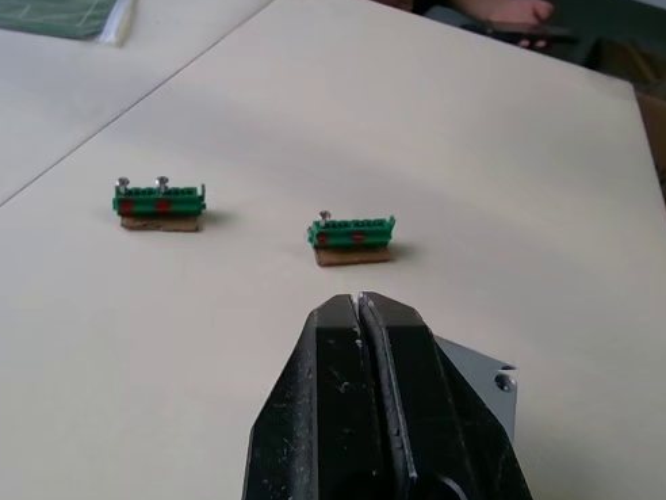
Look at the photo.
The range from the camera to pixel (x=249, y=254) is 289 millimeters.
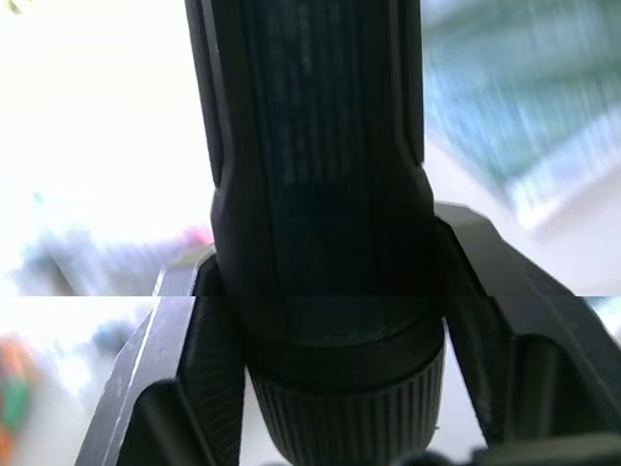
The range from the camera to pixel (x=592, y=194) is 279 millimeters.
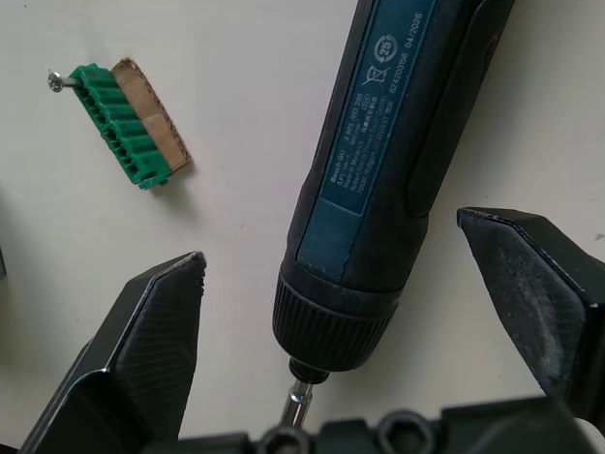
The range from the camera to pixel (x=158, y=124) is 131 millimeters.
